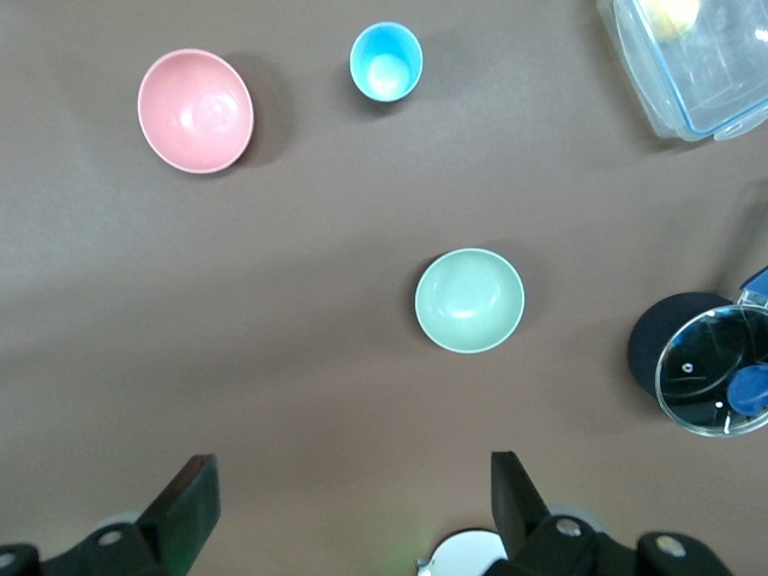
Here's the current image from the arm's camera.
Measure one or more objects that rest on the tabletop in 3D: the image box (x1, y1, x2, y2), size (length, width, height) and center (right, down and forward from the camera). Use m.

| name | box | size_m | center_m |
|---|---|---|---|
| blue cup | [350, 22, 422, 102] | [0.079, 0.077, 0.047] | [0.004, -0.262, 0.541] |
| pink bowl | [138, 49, 254, 174] | [0.136, 0.131, 0.037] | [-0.227, -0.213, 0.570] |
| green bowl | [415, 248, 524, 354] | [0.132, 0.130, 0.038] | [0.111, 0.015, 0.610] |

